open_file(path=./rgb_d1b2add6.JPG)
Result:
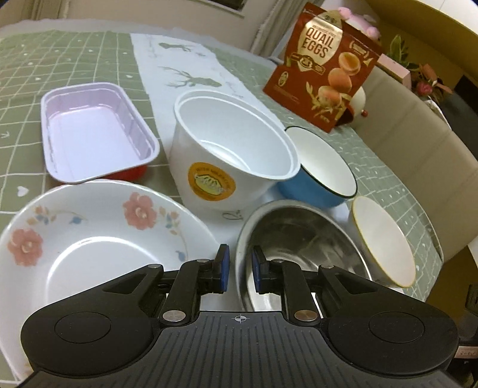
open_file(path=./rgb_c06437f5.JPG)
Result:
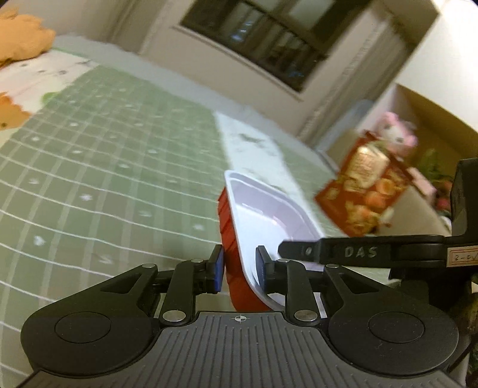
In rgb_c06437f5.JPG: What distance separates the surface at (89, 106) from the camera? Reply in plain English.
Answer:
I'd estimate 41.1 centimeters.
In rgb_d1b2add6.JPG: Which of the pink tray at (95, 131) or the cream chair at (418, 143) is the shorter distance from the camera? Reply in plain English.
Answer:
That's the pink tray.
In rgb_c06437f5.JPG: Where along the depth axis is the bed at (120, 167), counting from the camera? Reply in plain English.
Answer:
I'd say 35.5 centimeters.
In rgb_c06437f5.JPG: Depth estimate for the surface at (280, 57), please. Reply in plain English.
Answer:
Estimated at 177.8 centimeters.
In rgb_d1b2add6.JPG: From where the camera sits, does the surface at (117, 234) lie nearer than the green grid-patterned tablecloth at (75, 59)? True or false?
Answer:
true
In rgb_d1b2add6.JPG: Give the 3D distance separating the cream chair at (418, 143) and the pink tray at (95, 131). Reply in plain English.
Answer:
91.4 centimeters
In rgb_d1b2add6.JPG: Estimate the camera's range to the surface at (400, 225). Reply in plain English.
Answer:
Close to 44.2 centimeters.
